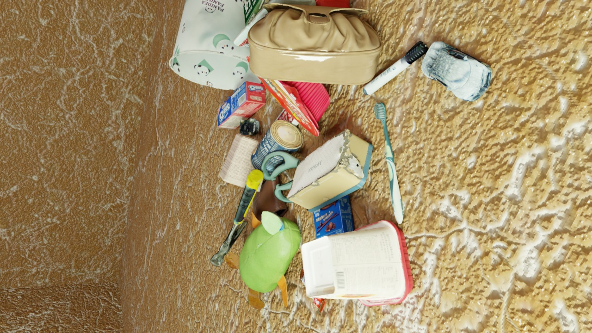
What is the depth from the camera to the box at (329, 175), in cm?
71.8
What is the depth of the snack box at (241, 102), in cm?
112.1
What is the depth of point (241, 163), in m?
0.948
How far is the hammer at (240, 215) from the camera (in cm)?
97.1
